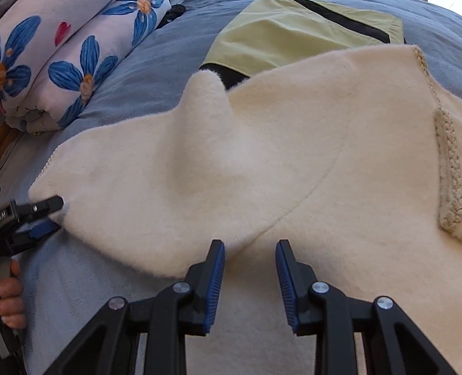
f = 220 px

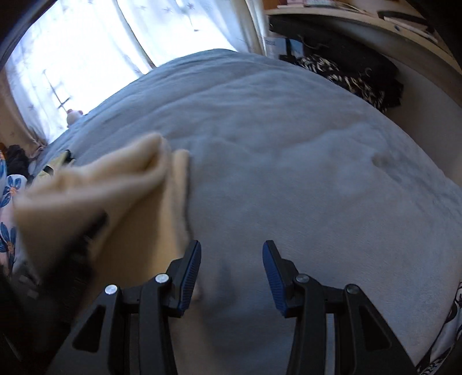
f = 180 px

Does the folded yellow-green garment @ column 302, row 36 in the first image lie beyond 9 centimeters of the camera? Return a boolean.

true

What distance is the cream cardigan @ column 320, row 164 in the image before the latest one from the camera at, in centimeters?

14.6 centimeters

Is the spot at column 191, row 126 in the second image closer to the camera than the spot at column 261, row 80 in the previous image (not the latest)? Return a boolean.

false

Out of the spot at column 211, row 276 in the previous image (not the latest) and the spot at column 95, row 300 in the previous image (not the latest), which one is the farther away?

the spot at column 95, row 300 in the previous image (not the latest)

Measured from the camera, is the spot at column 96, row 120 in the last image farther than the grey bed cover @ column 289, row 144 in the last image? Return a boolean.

true

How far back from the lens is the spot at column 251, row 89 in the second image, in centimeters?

32.7 centimeters

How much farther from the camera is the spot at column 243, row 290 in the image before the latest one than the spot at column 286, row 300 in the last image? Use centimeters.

5.8 centimeters

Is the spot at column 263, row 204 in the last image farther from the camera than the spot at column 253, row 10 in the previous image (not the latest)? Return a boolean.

false

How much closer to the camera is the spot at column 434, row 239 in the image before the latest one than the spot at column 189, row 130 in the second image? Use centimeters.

17.7 centimeters

